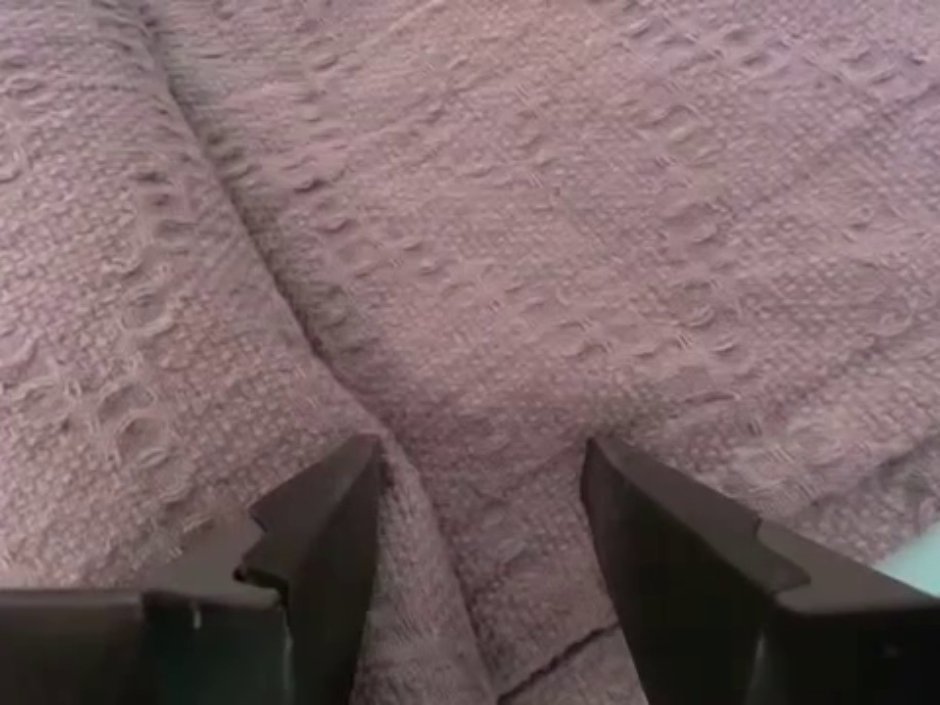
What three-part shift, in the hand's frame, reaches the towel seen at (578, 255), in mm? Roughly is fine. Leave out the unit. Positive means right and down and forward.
[21, -29, 32]
